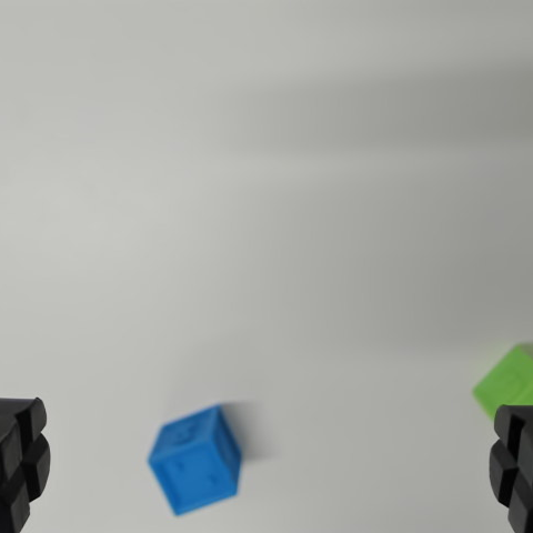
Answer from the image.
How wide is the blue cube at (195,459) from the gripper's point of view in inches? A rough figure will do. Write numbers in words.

three inches

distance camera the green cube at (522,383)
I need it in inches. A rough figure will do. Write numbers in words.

sixteen inches

